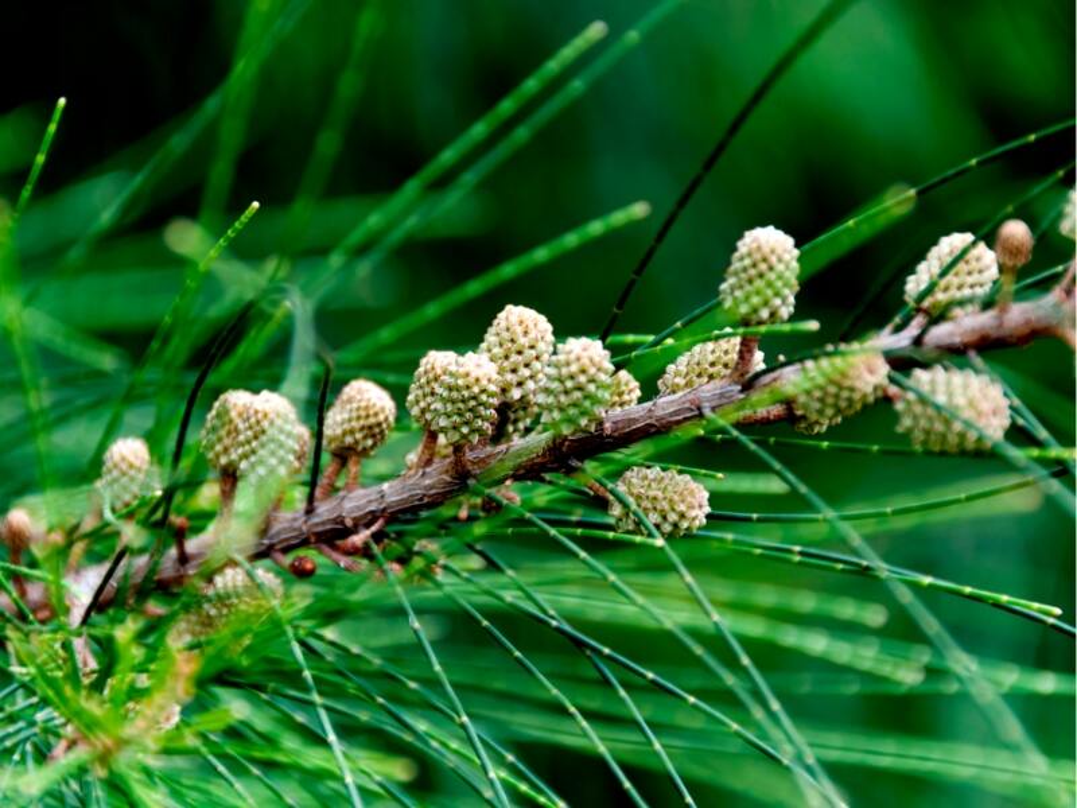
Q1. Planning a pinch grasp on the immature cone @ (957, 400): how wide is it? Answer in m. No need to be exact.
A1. 0.01 m

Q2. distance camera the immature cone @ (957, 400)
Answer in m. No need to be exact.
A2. 0.23 m

